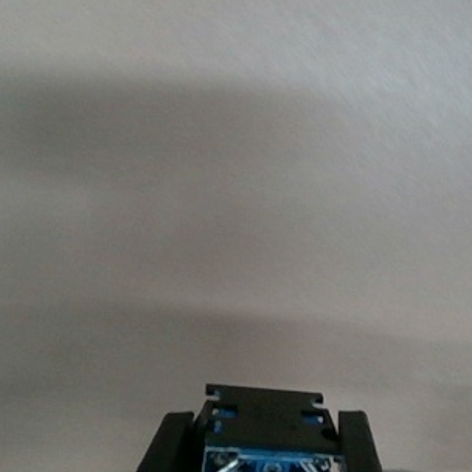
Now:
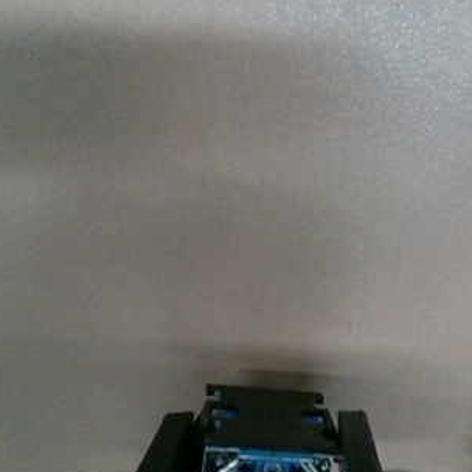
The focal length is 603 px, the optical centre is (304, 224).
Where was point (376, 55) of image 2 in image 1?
[333, 237]
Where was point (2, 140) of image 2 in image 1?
[74, 291]
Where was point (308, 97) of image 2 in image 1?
[285, 264]
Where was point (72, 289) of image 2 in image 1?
[116, 393]
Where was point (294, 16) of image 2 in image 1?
[276, 212]
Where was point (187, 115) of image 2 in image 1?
[202, 276]
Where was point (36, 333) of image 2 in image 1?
[89, 423]
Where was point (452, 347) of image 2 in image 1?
[390, 437]
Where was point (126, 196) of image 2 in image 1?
[158, 329]
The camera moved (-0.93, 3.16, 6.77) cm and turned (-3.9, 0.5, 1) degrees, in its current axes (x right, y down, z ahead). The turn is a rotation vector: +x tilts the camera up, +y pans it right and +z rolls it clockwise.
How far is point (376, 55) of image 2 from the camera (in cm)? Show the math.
Match in image 1: (333, 237)
Lens distortion: small
Without the rotation = (333, 237) rotated by (3.9, -0.5, -1) degrees = (328, 195)
Shift in y = 195 − 55 = 140 px
Pixels from centre = 195 − 224 = -29 px
Depth = (focal length × move down − pixels from centre × move ahead) / shift = (603 × 3.16 − (-29) × 6.77) / 140 = (1905.48 − (-196.33)) / 140 = 2101.81 / 140 = 15.0 cm
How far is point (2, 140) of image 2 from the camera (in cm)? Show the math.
Match in image 1: (74, 291)
Lens distortion: small
Without the rotation = (74, 291) rotated by (3.9, -0.5, -1) degrees = (70, 254)
Shift in y = 254 − 140 = 114 px
Pixels from centre = 254 − 224 = 30 px
Depth = (focal length × move down − pixels from centre × move ahead) / shift = (603 × 3.16 − 30 × 6.77) / 114 = (1905.48 − 203.1) / 114 = 1702.38 / 114 = 14.9 cm
